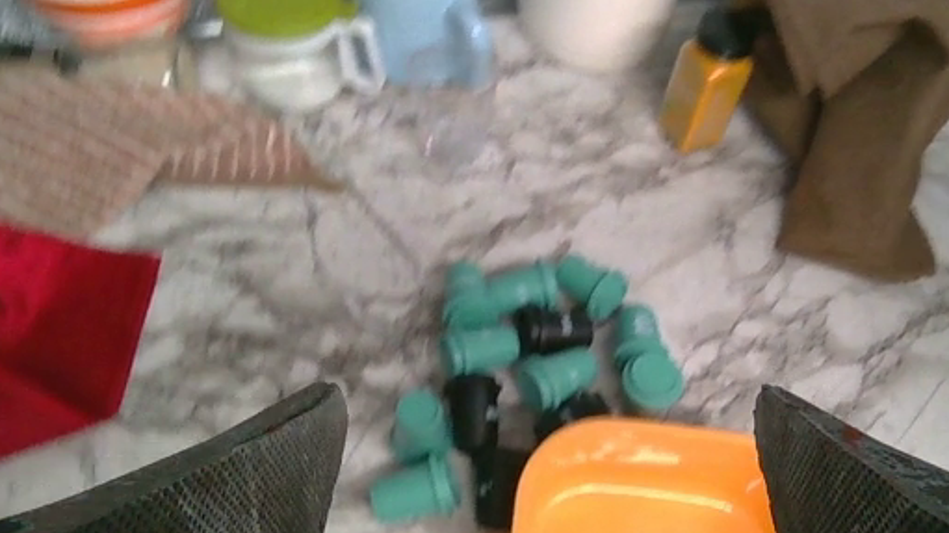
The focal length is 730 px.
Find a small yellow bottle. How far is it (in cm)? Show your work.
Position in the image: (714, 67)
Opposite edges: (677, 147), (737, 15)
Size in the image = sqrt((737 - 677)^2 + (147 - 15)^2) = 145 px
Actual size: about 10.6 cm
Distance = focal length * actual size / size in the image = 730 * 10.6 / 145 = 53.4 cm
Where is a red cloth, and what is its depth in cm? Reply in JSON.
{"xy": [54, 309], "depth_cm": 43.9}
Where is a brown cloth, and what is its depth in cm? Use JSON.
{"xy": [875, 52], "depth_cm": 49.0}
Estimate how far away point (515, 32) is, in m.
0.637
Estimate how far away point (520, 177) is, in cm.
55.0
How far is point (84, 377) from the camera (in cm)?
41.9
